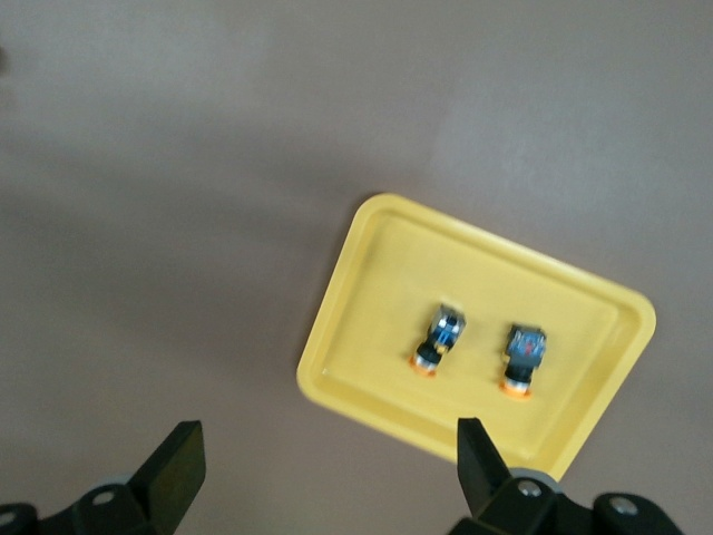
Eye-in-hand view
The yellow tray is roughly 0.331 meters across.
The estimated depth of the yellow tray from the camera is 0.489 meters.
